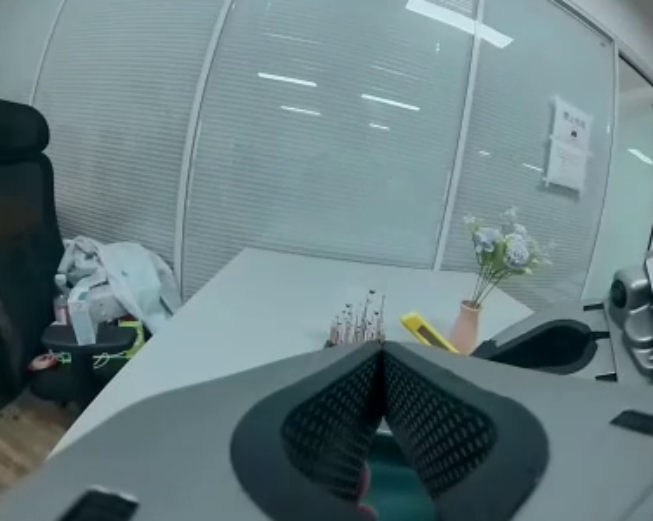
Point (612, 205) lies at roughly 1.021 meters from the camera.
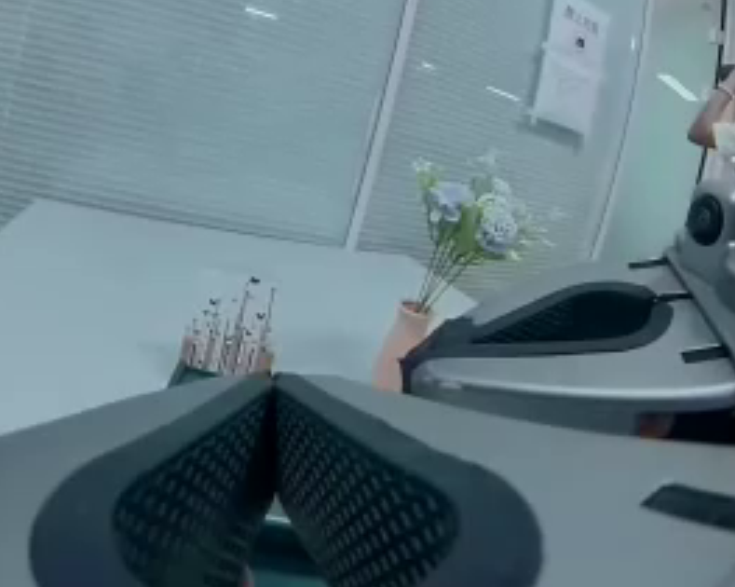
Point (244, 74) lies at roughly 0.862 meters from the camera.
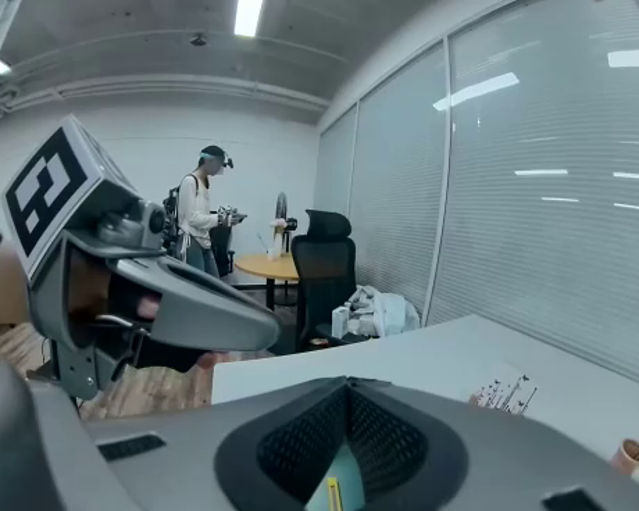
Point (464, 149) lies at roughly 0.855 meters from the camera.
